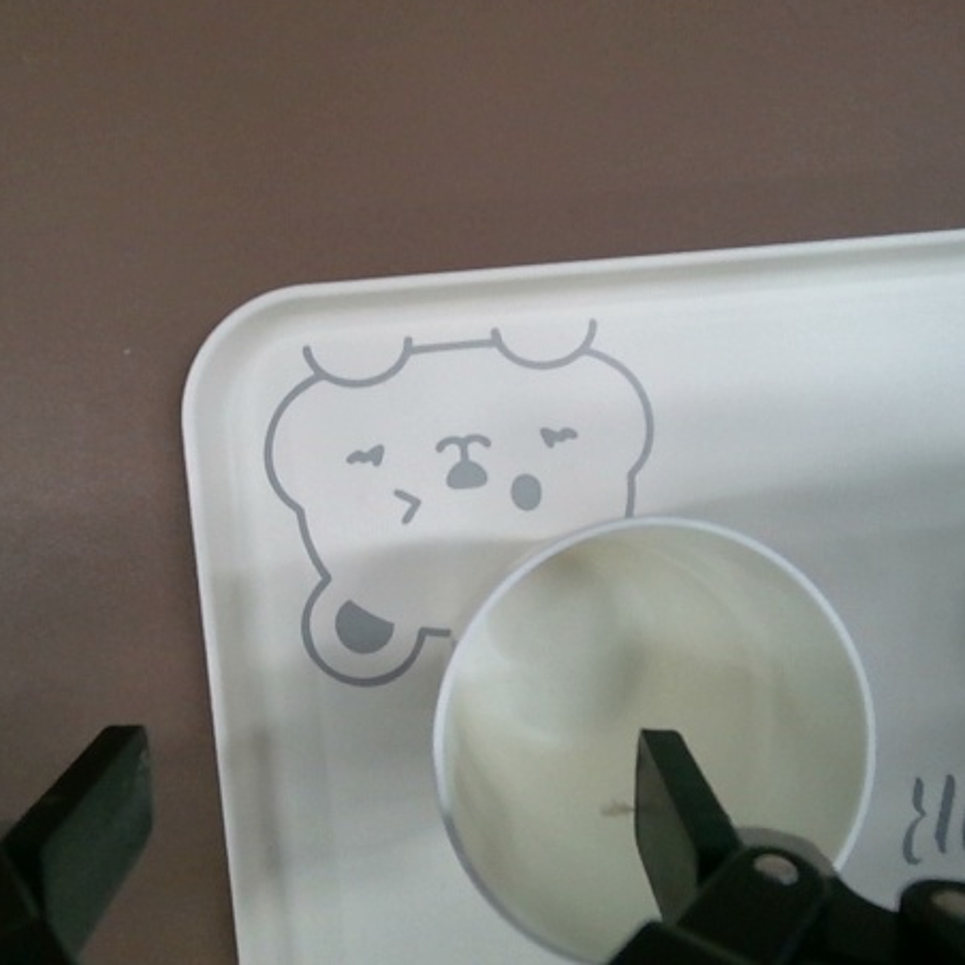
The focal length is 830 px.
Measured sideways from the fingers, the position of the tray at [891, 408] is 0.134 metres to the right.
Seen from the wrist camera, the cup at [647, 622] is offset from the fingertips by 0.065 metres to the right.
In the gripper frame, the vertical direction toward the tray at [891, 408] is up.
